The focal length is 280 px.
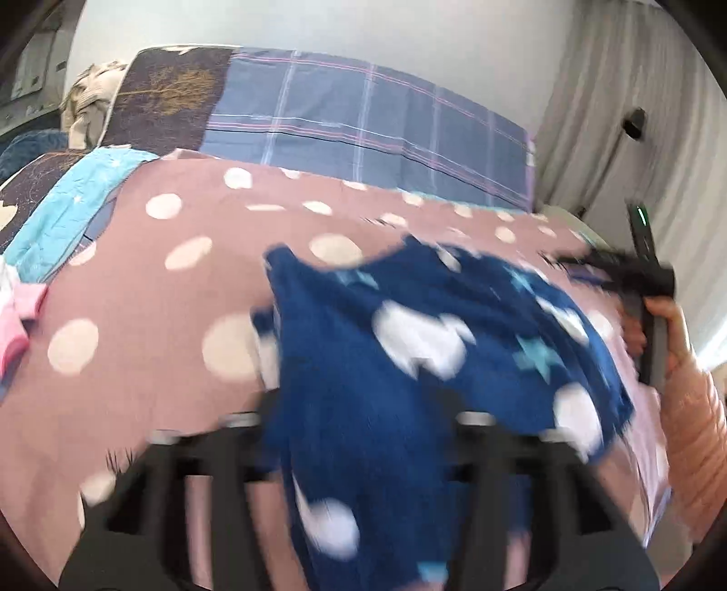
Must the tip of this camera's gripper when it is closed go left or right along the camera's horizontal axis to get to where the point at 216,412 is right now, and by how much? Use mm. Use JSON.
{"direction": "left", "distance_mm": 98}

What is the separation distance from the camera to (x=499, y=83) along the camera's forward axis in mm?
1013

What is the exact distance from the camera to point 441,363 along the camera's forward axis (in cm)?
18.1

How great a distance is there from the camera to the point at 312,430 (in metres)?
0.130

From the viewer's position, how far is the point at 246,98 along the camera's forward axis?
75.2cm

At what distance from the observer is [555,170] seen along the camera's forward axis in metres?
1.244

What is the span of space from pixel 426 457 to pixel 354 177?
0.907 m

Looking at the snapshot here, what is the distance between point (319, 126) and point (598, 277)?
923 mm

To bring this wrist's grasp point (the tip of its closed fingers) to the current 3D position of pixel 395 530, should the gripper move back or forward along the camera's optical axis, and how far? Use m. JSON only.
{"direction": "back", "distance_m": 0.032}

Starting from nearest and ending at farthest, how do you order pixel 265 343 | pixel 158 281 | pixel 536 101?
pixel 265 343 < pixel 158 281 < pixel 536 101

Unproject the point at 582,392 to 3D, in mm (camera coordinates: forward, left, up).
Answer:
(169, -186, -81)

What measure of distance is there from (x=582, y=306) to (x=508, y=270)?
0.265 meters

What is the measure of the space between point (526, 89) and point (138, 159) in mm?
1801

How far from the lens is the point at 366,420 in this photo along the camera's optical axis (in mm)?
135

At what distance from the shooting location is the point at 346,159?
877mm

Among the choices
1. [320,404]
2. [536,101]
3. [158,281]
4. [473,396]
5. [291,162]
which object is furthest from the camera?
[536,101]

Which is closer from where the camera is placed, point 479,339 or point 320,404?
point 320,404

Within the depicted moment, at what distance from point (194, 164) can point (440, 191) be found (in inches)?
33.76

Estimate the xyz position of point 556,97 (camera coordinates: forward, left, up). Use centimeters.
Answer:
(106.8, -120.9, 122.4)

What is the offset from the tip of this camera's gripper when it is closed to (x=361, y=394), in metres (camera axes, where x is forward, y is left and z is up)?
(0.015, 0.000, -0.019)

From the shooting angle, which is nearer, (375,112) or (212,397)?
(212,397)

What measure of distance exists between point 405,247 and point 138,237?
381 mm

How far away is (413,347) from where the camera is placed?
187 mm

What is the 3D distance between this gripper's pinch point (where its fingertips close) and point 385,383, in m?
0.033

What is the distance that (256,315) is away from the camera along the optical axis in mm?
216

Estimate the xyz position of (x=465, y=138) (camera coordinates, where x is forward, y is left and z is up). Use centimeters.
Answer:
(101.8, -45.2, 68.4)
